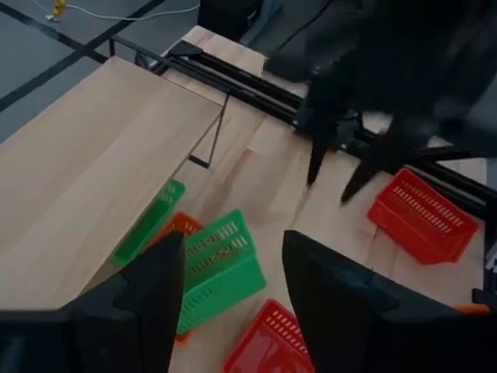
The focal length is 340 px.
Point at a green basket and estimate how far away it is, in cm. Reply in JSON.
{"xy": [144, 234], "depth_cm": 48.9}
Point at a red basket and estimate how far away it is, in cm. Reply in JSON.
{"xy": [419, 219], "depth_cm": 61.9}
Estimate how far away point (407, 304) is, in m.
0.062
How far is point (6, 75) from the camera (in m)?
1.811
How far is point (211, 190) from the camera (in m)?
0.591
